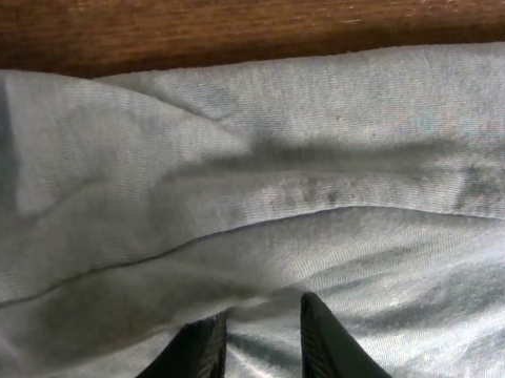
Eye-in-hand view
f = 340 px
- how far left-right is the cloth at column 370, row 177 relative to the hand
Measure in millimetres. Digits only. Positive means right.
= +27
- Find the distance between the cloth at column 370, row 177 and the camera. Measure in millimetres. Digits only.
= 86
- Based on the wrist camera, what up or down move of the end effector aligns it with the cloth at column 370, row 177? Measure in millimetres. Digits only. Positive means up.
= +37
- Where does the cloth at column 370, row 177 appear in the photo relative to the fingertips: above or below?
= above
